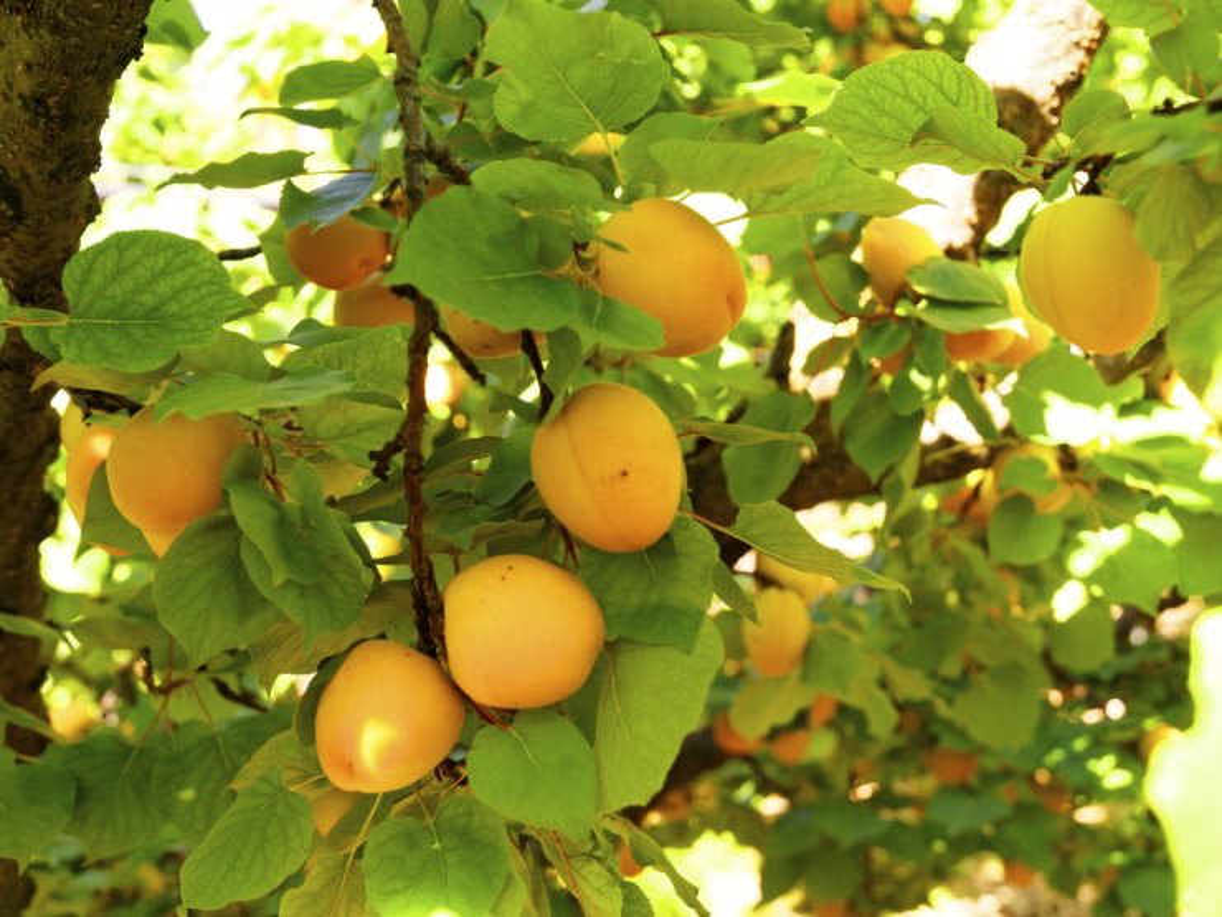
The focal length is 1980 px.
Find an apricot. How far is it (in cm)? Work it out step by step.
Position in the image: (610, 468)
Edge pixels: (582, 389), (638, 549)
Apparent size = √((638 − 582)² + (549 − 389)²) = 170 px
Actual size ≈ 5.0 cm
Distance from the camera = focal length × actual size ÷ apparent size = 1980 × 5.0 ÷ 170 = 58.2 cm
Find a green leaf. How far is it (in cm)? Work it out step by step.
Position in the image: (253, 394)
Edge pixels: (157, 403), (355, 380)
Apparent size = √((355 − 157)² + (403 − 380)²) = 199 px
Actual size ≈ 5.7 cm
Distance from the camera = focal length × actual size ÷ apparent size = 1980 × 5.7 ÷ 199 = 56.7 cm
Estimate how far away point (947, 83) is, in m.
0.62
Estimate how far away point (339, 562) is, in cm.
60.3
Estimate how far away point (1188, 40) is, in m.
0.60
